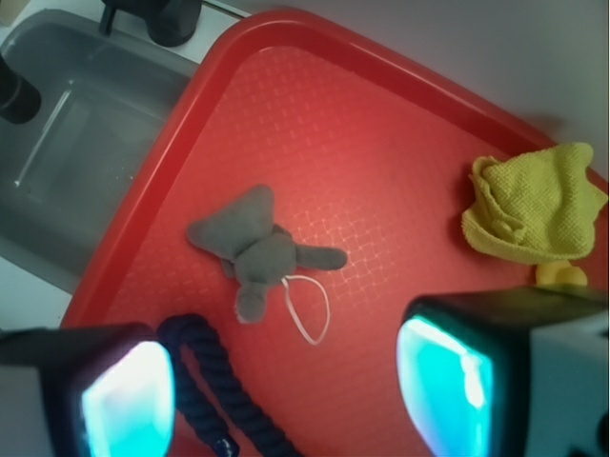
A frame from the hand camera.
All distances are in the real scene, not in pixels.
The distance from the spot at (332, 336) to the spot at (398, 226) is 8.1 cm.
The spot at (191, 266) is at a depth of 18.8 cm.
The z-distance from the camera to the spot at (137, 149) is 20.6 cm.
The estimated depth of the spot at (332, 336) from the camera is 18.9 cm.
